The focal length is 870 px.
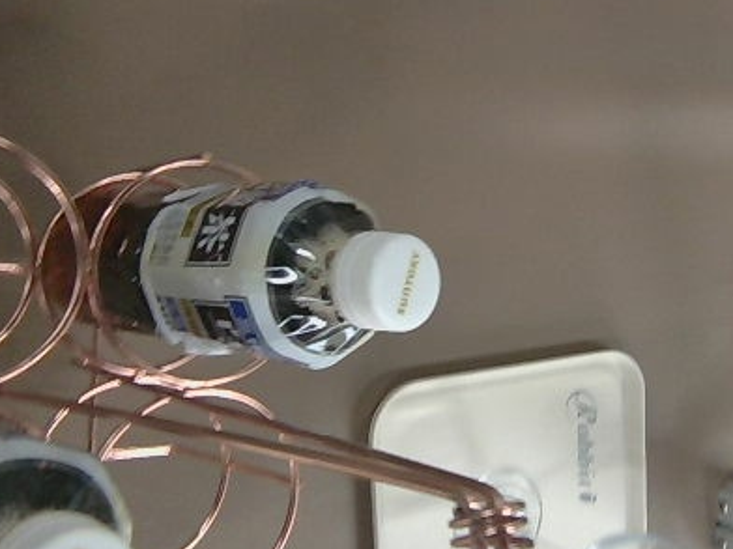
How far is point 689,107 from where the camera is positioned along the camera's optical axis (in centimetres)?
60.4

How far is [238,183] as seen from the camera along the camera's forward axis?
481 mm

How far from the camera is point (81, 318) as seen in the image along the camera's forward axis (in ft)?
1.414

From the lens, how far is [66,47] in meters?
0.439

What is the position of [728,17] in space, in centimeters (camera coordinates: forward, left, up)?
(60.8, -26.4, 18.8)

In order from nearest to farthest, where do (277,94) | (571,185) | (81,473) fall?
(81,473)
(277,94)
(571,185)

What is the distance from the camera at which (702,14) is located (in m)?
0.598

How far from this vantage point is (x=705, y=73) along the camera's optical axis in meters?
0.606

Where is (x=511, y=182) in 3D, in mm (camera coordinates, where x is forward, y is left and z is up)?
(551, -93, 59)

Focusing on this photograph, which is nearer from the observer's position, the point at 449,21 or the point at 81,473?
the point at 81,473

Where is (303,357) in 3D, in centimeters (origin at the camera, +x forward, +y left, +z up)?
(30.6, 2.1, -2.9)

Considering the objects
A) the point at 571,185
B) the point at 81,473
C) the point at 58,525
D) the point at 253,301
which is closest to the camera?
the point at 58,525

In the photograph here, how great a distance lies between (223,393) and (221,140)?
0.444ft

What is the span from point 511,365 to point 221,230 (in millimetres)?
305

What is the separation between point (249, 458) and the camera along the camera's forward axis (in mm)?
505

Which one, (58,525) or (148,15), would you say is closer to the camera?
(58,525)

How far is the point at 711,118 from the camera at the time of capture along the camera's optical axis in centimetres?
61.3

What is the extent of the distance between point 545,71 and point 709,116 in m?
0.149

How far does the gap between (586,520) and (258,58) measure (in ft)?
1.267

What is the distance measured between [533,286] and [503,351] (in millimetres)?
48

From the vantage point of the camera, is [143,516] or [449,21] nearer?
[143,516]

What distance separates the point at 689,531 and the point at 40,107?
540 millimetres

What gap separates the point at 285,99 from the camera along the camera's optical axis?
1.595 feet
